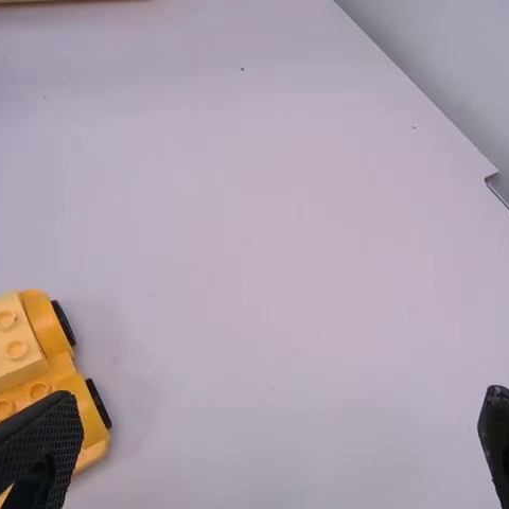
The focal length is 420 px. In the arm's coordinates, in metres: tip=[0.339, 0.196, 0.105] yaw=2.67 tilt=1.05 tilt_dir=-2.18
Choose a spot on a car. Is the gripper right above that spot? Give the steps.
Car: pixel (1, 355)
Where the gripper would land: (214, 478)
Error right in the image: about -0.101 m
Error up in the image: about 0.042 m
Image right, in the arm's axes = (cos(yaw), sin(yaw)) = (cos(2.67), sin(2.67)) = (-0.891, 0.454)
Image up, in the arm's axes = (-sin(yaw), cos(yaw)) = (-0.454, -0.891)
Move = error right * image right + error up * image up = -0.101 * (-0.891, 0.454) + 0.042 * (-0.454, -0.891) = (0.071, -0.083) m
Goal = tip + move = (0.339, 0.196) + (0.071, -0.083) = (0.410, 0.113) m
Distance to move = sqrt(0.071^2 + (-0.083)^2) = 0.109 m
Lined up (within 0.02 m)? 0.109 >= 0.02, so no
